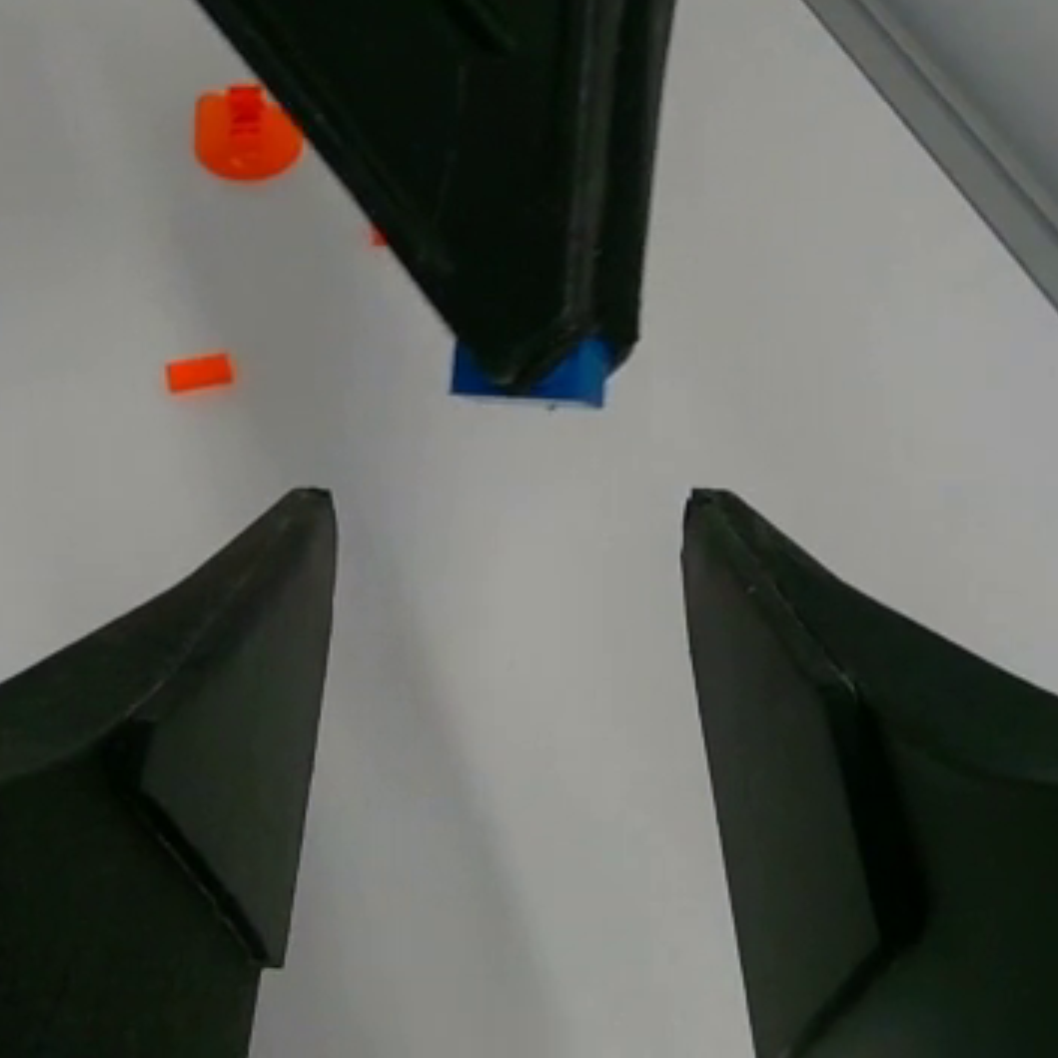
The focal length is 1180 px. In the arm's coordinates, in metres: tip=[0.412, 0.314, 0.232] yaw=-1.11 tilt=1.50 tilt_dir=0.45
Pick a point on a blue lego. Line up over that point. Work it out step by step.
Blue lego: pixel (576, 385)
Spot straight below the gripper: (506, 527)
Error right in the picture ≈ 0.006 m
Error up in the picture ≈ 0.004 m
Picture right, in the arm's axes = (cos(yaw), sin(yaw)) = (cos(-1.11), sin(-1.11)) = (0.445, -0.896)
Picture up, in the arm's axes = (-sin(yaw), cos(yaw)) = (0.896, 0.445)
Move = error right × picture right + error up × picture up = 0.006 × (0.445, -0.896) + 0.004 × (0.896, 0.445) = (0.006, -0.004) m
New position = tip + move = (0.412, 0.314) + (0.006, -0.004) = (0.418, 0.310) m
Distance to move = √(0.006² + (-0.004)²) = 0.007 m
Lined up before moving (within 0.02 m)? 0.007 < 0.02, so yes
